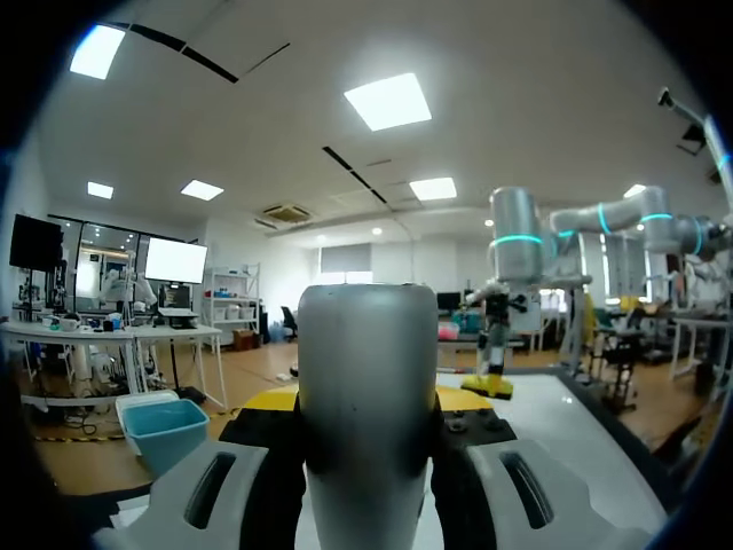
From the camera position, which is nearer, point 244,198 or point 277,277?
point 244,198

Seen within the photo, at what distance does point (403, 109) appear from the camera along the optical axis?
1666mm

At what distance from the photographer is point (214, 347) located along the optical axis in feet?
11.745

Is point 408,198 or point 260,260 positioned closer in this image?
point 408,198

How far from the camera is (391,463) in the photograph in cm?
6.7

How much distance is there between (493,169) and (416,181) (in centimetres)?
107.4

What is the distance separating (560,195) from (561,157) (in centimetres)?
116.0

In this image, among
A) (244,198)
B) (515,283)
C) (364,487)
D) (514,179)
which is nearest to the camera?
(364,487)

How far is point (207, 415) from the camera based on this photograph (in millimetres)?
1464

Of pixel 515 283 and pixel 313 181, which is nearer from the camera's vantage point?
pixel 515 283

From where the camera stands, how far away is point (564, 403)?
1.280 ft

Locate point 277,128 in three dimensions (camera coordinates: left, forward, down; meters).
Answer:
(0.931, 1.904, -1.524)

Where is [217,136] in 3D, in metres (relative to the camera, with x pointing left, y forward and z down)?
(1.620, 1.799, -1.532)

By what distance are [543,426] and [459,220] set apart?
14.487 ft

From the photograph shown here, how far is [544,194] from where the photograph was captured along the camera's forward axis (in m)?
2.918

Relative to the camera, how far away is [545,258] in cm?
42.8

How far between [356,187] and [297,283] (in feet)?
11.693

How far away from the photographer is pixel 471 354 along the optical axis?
12.164 feet

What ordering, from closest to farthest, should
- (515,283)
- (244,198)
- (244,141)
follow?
(515,283) < (244,141) < (244,198)

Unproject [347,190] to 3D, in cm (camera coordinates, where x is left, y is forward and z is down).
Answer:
(37.0, 343.8, -139.1)

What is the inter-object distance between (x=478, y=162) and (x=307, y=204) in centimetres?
279.0

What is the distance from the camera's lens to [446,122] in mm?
1859

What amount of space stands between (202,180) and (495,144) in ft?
12.469
